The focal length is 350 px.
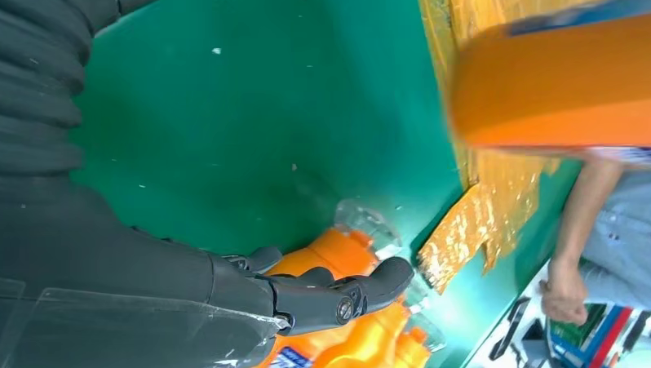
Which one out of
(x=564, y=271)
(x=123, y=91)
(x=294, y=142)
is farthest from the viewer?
(x=564, y=271)

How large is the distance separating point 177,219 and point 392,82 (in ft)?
0.702

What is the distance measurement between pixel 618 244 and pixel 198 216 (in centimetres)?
102.4

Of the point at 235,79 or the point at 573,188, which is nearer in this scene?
the point at 235,79

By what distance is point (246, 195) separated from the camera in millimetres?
264

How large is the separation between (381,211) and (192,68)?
0.776 ft

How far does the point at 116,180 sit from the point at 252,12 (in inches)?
5.19

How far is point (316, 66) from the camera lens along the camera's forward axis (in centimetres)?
26.2

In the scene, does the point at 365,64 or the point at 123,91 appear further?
the point at 365,64

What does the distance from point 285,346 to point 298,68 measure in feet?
0.646

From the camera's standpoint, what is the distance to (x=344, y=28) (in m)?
0.266

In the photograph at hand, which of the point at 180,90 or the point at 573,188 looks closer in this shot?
the point at 180,90

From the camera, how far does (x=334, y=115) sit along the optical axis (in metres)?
0.289

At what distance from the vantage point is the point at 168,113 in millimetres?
209

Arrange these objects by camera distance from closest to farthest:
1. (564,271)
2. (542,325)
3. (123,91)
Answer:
(123,91) < (564,271) < (542,325)

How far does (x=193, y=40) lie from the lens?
0.204 meters

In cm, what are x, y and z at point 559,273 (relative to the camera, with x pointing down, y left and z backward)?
(19.7, -51.3, -76.8)

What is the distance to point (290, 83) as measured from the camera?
0.832ft

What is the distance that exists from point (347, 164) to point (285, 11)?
13.6cm

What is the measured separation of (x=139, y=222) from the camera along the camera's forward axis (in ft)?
0.727

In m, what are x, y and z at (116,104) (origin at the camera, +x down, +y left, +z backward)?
(-0.044, 0.115, -0.191)

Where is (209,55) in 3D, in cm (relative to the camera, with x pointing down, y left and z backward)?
(-7.8, 7.1, -21.2)

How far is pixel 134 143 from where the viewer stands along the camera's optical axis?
0.203 m
